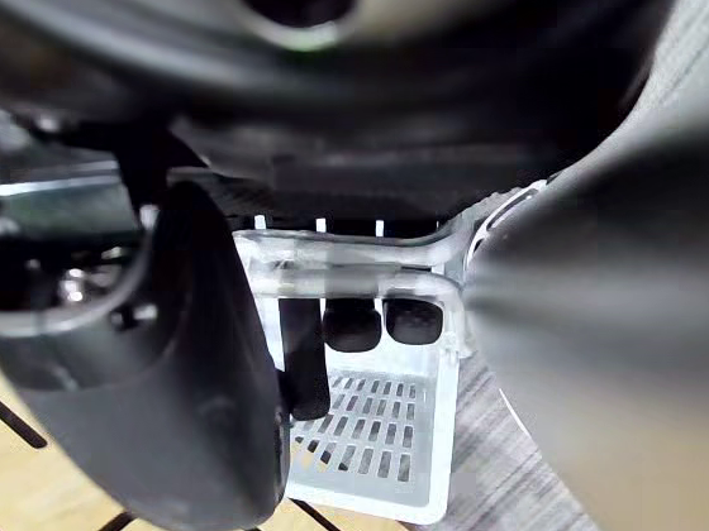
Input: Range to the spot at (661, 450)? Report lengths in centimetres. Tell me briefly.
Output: The range from the camera to the spot at (661, 450) is 5.8 centimetres.
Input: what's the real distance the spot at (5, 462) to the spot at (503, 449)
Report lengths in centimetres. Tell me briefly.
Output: The distance separating the spot at (5, 462) and the spot at (503, 449) is roughly 72.1 centimetres.
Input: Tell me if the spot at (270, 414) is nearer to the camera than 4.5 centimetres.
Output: nope
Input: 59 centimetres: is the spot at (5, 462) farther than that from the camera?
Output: nope
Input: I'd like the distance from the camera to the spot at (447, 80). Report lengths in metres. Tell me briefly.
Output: The spot at (447, 80) appears at a camera distance of 0.047 metres.
